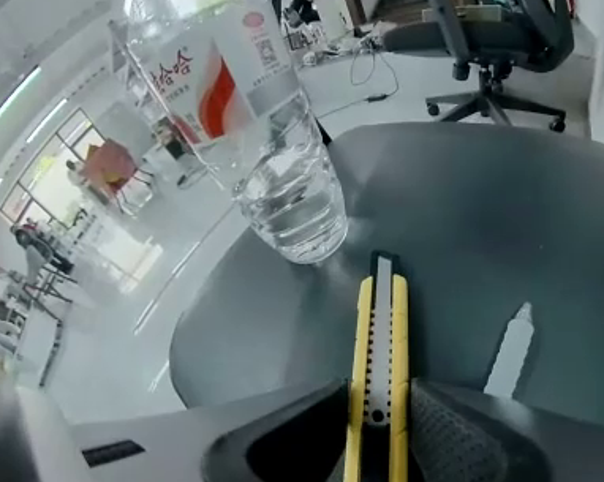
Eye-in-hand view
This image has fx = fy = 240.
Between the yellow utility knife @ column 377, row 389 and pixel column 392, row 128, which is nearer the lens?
yellow utility knife @ column 377, row 389
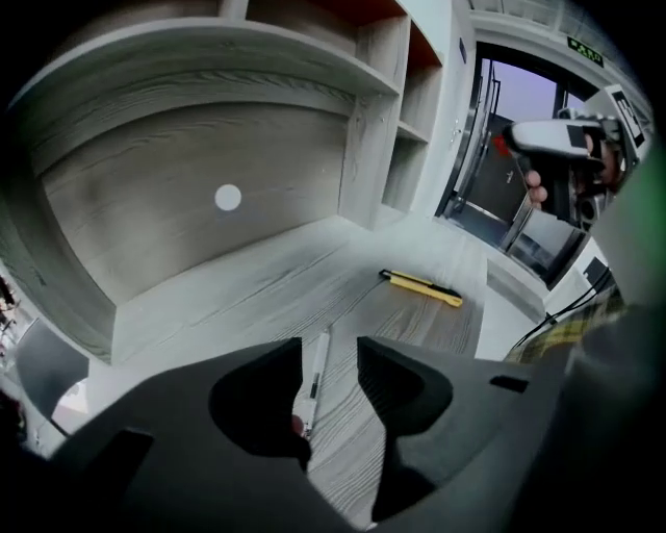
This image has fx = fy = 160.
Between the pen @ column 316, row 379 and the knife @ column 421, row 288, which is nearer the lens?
pen
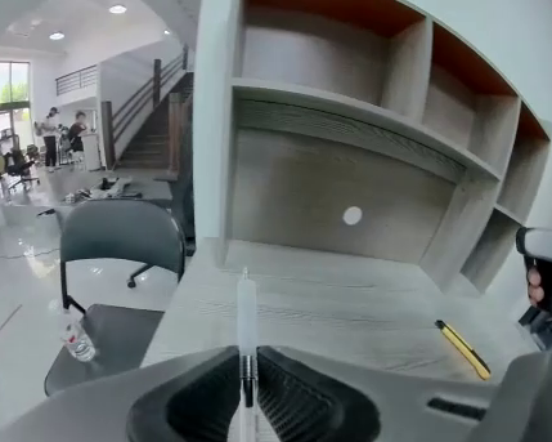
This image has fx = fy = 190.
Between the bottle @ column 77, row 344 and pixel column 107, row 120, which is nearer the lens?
bottle @ column 77, row 344
